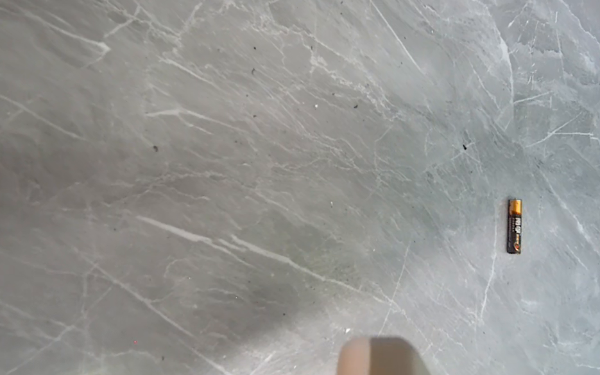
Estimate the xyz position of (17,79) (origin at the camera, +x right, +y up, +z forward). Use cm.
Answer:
(-10.0, 3.7, 18.7)

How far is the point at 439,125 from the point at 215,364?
200 millimetres

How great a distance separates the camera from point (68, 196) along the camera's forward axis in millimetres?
193

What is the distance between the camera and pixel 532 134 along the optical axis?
0.36m

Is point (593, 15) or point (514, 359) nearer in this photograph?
point (514, 359)

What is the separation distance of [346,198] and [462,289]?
12.2cm

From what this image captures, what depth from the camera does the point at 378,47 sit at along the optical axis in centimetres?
27.2

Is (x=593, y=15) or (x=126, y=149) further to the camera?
(x=593, y=15)

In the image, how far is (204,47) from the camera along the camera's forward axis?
8.67 inches

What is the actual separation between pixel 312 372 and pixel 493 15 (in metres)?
0.29

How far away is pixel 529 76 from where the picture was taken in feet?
1.18

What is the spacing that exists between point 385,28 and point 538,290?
10.12 inches

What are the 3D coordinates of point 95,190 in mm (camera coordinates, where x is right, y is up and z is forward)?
(-78, -1, 197)

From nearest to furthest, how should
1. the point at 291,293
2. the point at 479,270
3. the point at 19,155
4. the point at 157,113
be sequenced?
the point at 19,155 → the point at 157,113 → the point at 291,293 → the point at 479,270

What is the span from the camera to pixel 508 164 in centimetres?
33.7

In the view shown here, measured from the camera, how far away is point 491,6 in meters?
0.33

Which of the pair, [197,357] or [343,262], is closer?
[197,357]

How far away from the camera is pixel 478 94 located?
321 millimetres

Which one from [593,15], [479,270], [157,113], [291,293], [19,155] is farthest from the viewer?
[593,15]

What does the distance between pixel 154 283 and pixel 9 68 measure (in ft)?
0.30

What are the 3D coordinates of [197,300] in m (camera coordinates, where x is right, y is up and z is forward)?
(-0.044, -0.049, 0.214)

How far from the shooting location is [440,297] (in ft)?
0.96

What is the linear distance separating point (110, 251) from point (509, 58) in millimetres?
321
